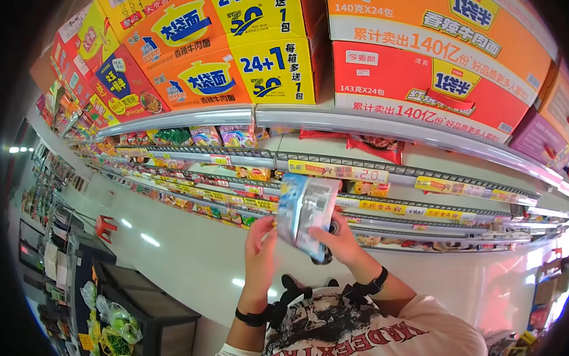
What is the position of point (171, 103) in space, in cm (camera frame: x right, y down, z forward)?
(-33.4, -21.8, 46.5)

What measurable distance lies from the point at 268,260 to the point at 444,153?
0.527 m

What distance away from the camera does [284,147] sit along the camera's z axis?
1.914 ft

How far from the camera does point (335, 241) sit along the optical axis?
0.356m

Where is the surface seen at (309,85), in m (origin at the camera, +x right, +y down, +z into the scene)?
(0.044, -0.173, 0.327)

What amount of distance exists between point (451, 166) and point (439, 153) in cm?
5.6

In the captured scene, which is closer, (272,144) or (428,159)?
(428,159)

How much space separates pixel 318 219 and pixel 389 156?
0.972ft

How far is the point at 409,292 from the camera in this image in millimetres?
317

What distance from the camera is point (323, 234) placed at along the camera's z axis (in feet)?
1.163

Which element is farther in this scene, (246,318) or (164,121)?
(164,121)

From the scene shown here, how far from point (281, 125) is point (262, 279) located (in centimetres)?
43.9

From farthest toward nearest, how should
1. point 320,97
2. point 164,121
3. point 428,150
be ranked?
1. point 164,121
2. point 428,150
3. point 320,97

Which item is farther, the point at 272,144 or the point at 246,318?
the point at 272,144

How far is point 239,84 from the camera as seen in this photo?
366 millimetres

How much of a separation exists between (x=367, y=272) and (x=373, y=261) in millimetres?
29

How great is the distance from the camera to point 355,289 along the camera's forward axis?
1.288 ft

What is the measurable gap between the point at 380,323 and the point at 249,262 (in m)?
0.275

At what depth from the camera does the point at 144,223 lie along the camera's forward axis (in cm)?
208.3

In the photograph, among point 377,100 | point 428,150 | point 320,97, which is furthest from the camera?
point 428,150

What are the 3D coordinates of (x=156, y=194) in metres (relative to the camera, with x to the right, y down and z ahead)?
(-1.492, 0.185, 1.882)

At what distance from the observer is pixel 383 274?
35.4cm

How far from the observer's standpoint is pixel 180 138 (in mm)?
588
